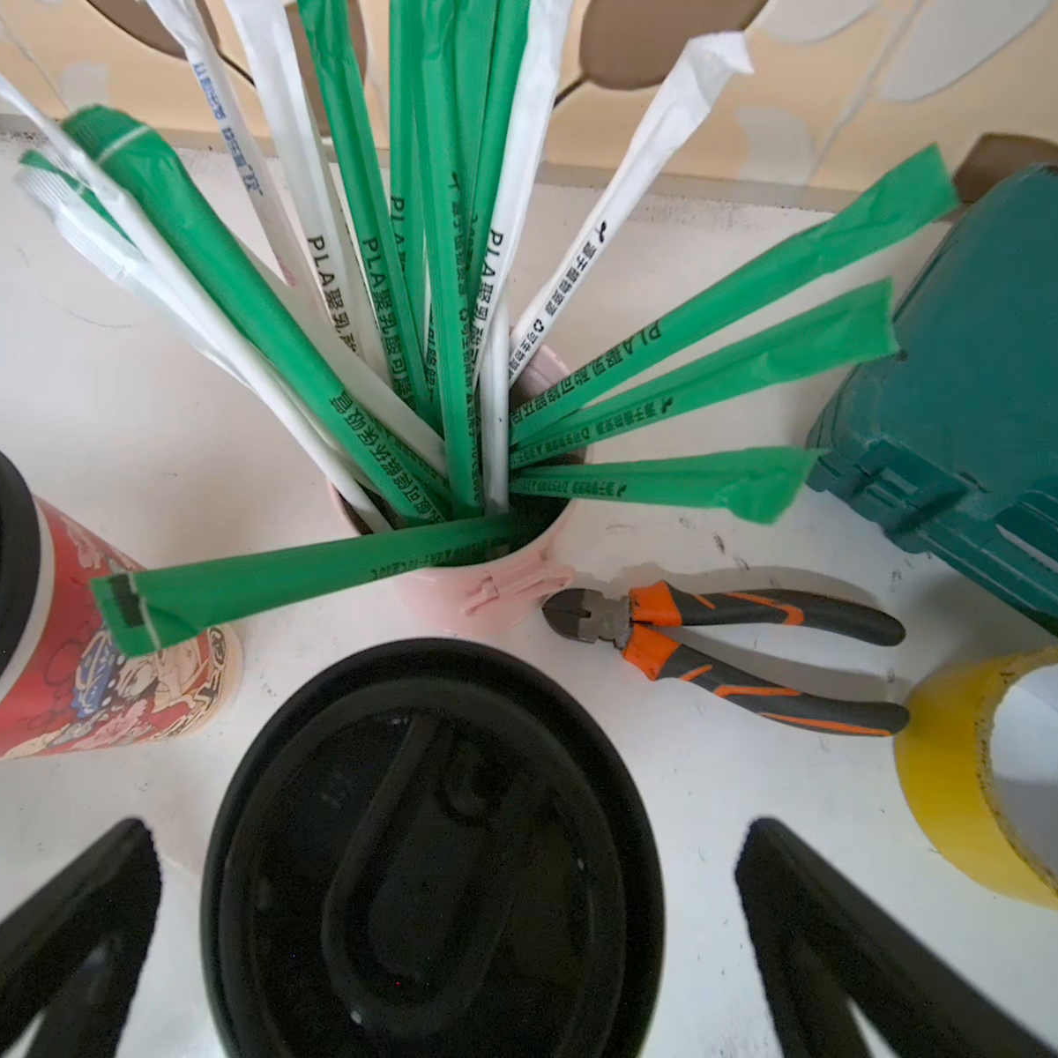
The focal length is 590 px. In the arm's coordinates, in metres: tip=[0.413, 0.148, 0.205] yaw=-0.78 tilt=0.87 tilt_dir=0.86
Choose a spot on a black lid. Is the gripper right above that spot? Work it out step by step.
Black lid: pixel (432, 901)
Spot straight below the gripper: (450, 851)
Offset right in the picture ≈ -0.003 m
Offset up in the picture ≈ -0.007 m
Picture right, in the arm's axes = (cos(yaw), sin(yaw)) = (cos(-0.78), sin(-0.78)) = (0.711, -0.703)
Picture up, in the arm's axes = (-sin(yaw), cos(yaw)) = (0.703, 0.711)
Move = offset right × picture right + offset up × picture up = -0.003 × (0.711, -0.703) + (-0.007) × (0.703, 0.711) = (-0.007, -0.003) m
New position = tip + move = (0.413, 0.148) + (-0.007, -0.003) = (0.406, 0.145) m
Length of the move = √((-0.007)² + (-0.003)²) = 0.008 m
Lined up (within 0.02 m)? 0.008 < 0.02, so yes
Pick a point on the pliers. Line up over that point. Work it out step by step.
Pliers: pixel (591, 619)
Spot straight below the gripper: (450, 851)
Offset right in the picture ≈ 0.056 m
Offset up in the picture ≈ 0.080 m
Picture right, in the arm's axes = (cos(yaw), sin(yaw)) = (cos(-0.78), sin(-0.78)) = (0.711, -0.703)
Picture up, in the arm's axes = (-sin(yaw), cos(yaw)) = (0.703, 0.711)
Move = offset right × picture right + offset up × picture up = 0.056 × (0.711, -0.703) + 0.080 × (0.703, 0.711) = (0.096, 0.018) m
New position = tip + move = (0.413, 0.148) + (0.096, 0.018) = (0.509, 0.166) m
Length of the move = √(0.096² + 0.018²) = 0.098 m
Already lined up (within 0.02 m)? 0.098 ≥ 0.02, so no
